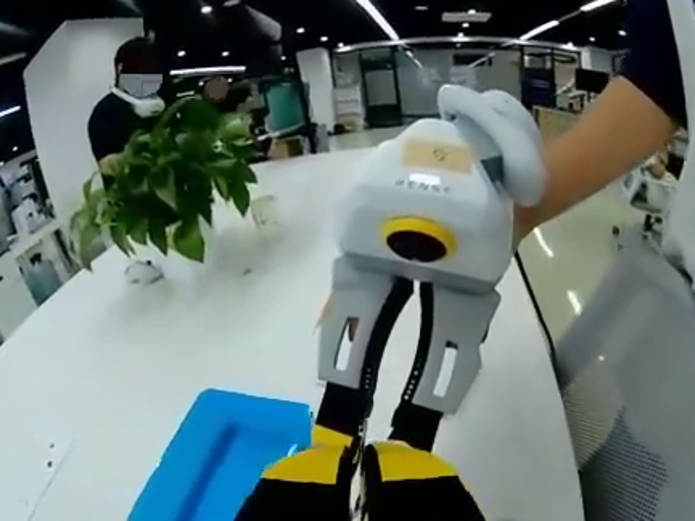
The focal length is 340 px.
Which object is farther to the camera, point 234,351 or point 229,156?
point 229,156

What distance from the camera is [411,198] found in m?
0.113

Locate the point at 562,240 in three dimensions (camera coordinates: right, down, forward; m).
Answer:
(1.585, -0.182, 2.156)

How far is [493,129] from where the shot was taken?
0.120 meters

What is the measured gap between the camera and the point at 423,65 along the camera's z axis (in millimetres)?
5499

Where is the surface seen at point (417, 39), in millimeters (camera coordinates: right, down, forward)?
(1255, -4159, 5264)

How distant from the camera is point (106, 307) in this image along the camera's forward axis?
60.5 centimetres

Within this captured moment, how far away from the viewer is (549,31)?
4.339m

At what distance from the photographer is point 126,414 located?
340 mm

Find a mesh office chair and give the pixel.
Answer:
(671, 436)

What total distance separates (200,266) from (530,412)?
25.92 inches

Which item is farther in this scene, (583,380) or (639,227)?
(639,227)

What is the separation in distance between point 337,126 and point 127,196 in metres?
6.392

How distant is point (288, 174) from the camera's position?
54.35 inches

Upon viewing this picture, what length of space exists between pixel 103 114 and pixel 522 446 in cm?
156.0

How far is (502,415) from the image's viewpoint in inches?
11.08

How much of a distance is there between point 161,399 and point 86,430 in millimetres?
134

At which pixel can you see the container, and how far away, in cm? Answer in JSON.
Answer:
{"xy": [213, 459], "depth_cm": 27.6}

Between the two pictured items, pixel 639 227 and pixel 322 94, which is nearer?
pixel 639 227
